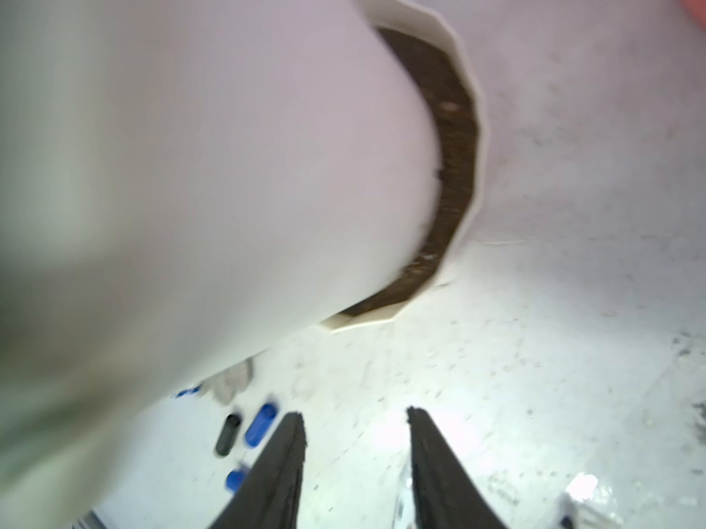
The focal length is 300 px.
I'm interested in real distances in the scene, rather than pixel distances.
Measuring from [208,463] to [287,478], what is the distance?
0.276 metres

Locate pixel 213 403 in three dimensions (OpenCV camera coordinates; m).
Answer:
(-0.128, 0.119, 0.275)

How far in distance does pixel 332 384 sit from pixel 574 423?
12.7 centimetres

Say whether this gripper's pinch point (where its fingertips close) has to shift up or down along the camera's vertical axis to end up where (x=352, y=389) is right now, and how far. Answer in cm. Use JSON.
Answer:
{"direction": "down", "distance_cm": 2.5}

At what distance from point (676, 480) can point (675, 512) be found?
0.037ft

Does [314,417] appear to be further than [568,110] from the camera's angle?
Yes

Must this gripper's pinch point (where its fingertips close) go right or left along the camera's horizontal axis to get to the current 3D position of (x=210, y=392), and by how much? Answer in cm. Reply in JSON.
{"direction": "left", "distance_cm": 12.9}

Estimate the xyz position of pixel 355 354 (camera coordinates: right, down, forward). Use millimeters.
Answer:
(2, 51, 184)

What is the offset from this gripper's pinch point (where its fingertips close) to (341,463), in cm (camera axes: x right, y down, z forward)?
(-0.6, 7.4, 10.2)

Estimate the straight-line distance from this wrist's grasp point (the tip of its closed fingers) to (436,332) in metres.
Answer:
0.075

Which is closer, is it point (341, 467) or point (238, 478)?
point (341, 467)

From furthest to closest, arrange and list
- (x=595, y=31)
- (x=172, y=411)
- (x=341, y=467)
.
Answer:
1. (x=172, y=411)
2. (x=341, y=467)
3. (x=595, y=31)

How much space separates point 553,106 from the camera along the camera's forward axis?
0.390ft

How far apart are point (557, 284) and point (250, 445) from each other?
0.749ft

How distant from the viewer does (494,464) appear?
0.145 m

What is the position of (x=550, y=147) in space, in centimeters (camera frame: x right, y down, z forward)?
(8.1, -4.5, 12.1)

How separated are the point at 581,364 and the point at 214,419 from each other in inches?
11.27

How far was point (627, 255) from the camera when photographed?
0.112 meters

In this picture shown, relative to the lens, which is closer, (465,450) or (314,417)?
(465,450)

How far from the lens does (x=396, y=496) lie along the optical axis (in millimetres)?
177

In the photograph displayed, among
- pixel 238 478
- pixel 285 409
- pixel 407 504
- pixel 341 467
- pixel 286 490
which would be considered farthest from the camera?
pixel 238 478

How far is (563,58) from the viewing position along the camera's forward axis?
0.379ft

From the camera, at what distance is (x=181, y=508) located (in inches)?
12.88

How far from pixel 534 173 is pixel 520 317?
59mm

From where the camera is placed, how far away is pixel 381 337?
0.173 metres

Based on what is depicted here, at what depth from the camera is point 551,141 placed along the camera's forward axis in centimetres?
12.1

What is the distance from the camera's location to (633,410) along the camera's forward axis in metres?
0.115
